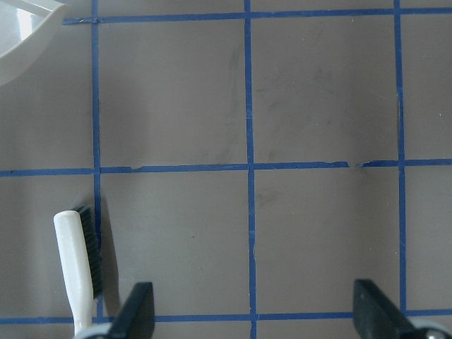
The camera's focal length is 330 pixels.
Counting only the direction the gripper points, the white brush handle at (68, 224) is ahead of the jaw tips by 304 mm.
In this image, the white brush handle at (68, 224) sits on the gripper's left.
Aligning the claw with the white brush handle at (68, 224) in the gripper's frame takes 241 mm left and 48 mm down.
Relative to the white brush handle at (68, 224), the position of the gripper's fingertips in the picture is lower.
